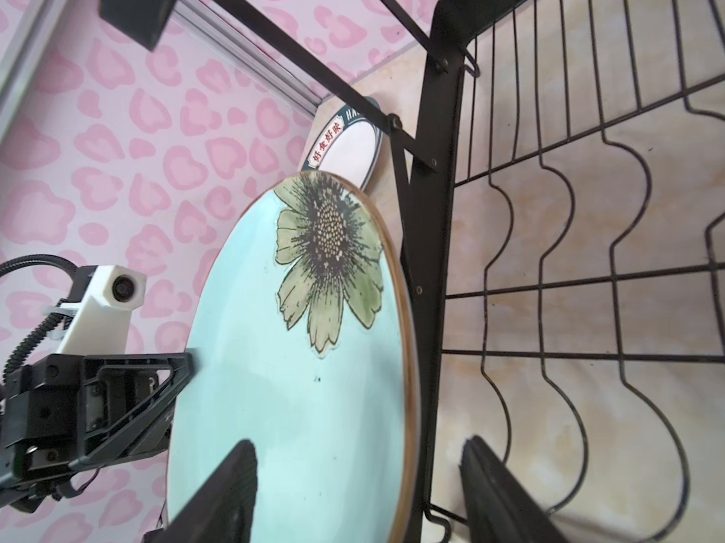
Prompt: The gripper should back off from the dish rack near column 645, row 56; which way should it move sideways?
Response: left

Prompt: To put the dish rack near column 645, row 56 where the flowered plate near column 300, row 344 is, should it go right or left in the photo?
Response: left

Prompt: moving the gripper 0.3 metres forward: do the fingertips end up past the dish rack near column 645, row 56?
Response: yes

